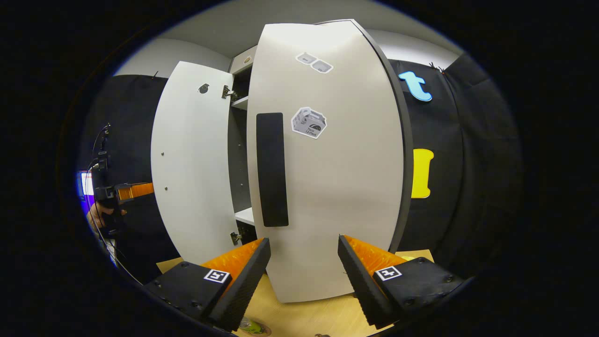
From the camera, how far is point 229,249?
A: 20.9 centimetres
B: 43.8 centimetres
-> B: 43.8 centimetres
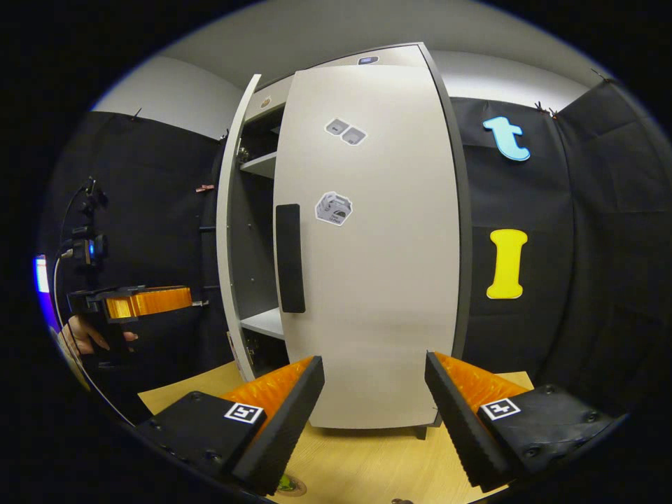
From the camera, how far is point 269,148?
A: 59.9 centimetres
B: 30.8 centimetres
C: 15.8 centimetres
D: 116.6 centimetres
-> A: 59.9 centimetres
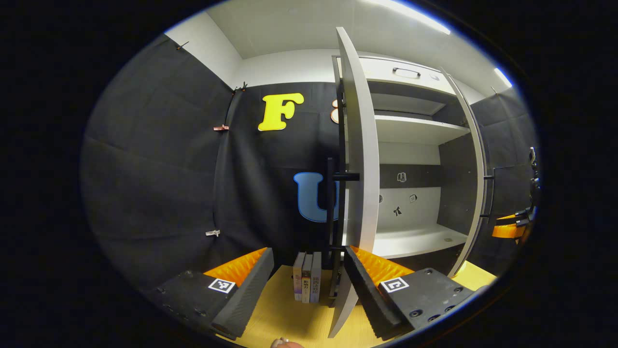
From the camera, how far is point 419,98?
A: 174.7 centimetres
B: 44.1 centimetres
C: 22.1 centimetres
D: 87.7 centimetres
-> B: 44.1 centimetres
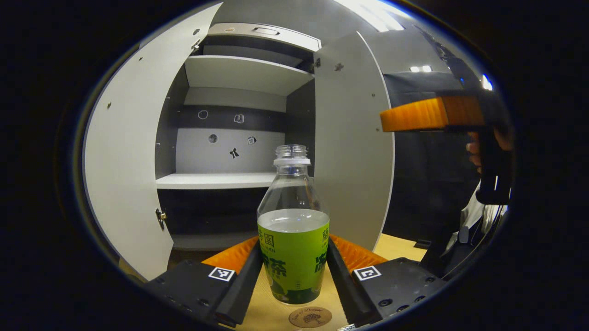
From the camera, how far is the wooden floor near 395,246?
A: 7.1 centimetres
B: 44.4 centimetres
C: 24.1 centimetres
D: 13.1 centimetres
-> B: 44.4 centimetres
